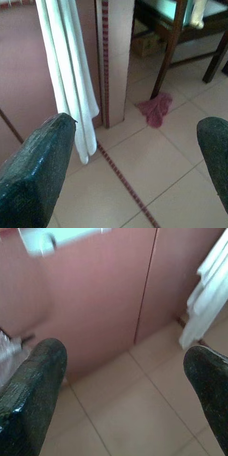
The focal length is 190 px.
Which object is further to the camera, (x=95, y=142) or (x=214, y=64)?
(x=214, y=64)

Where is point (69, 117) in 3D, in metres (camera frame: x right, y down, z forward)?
(-0.022, 0.001, 0.094)

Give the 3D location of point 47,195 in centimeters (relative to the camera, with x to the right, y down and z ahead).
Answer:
(-2.3, 2.9, 6.7)

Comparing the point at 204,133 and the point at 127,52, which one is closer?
the point at 204,133

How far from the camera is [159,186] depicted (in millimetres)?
846

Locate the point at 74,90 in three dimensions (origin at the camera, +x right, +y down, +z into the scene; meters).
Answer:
(-0.109, -0.065, 0.520)

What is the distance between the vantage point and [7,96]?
55.8cm

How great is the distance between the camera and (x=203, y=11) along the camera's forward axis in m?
0.734

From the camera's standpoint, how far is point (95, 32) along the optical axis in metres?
0.579

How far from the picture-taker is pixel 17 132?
693 millimetres

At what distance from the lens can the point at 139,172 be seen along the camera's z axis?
88.5cm

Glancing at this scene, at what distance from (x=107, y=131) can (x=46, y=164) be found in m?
0.949

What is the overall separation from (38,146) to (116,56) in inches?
25.83

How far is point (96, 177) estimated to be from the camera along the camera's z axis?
2.855 ft

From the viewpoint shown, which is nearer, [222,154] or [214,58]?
[222,154]

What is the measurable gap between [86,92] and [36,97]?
0.177 m

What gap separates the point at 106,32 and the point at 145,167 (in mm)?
621

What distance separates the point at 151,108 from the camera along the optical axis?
109.4cm

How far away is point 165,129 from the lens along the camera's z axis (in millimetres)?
1021

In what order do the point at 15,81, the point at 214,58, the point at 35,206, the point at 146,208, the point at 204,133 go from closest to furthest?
the point at 35,206, the point at 204,133, the point at 15,81, the point at 146,208, the point at 214,58

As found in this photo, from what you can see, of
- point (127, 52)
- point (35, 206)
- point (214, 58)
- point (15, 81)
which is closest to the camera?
point (35, 206)

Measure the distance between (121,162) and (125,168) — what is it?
0.108 ft

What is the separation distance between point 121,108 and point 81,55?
479 mm
